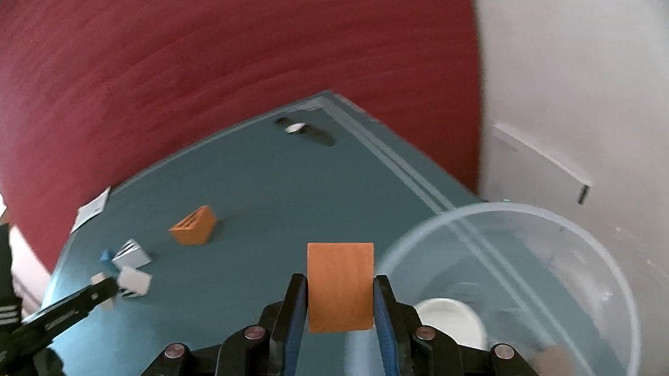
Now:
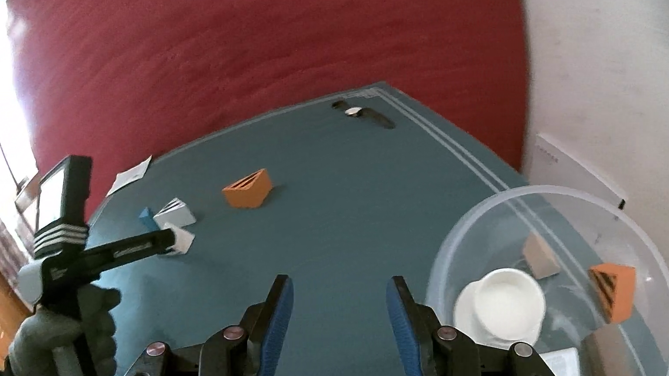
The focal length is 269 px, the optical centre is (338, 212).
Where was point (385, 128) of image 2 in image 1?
[326, 146]
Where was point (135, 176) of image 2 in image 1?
[95, 210]
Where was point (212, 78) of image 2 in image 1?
[161, 103]
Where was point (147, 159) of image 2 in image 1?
[106, 190]
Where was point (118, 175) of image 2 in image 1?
[80, 209]
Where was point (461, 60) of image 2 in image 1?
[410, 60]
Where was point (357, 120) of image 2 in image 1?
[298, 138]
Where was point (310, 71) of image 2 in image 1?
[256, 86]
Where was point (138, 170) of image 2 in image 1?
[98, 203]
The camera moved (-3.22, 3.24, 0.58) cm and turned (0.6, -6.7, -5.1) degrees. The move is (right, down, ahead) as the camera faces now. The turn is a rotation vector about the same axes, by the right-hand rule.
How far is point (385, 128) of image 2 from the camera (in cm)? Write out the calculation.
Same point in image 1: (326, 146)
Lens distortion: small
Without the rotation = (326, 146) rotated by (-0.6, 6.7, 5.1) degrees = (363, 149)
Parallax in x = 363 − 385 = -22 px
Pixels from centre = 363 − 338 = 25 px
Depth = (focal length × move right − pixels from centre × move ahead) ÷ parallax = (269 × (-3.22) − 25 × 0.58) ÷ (-22) = (-866.18 − 14.5) ÷ (-22) = -880.68 ÷ (-22) = 40.0 cm
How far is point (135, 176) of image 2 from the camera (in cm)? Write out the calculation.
Same point in image 1: (95, 210)
Lens distortion: too large to triangulate
Depth ≈ 51.3 cm
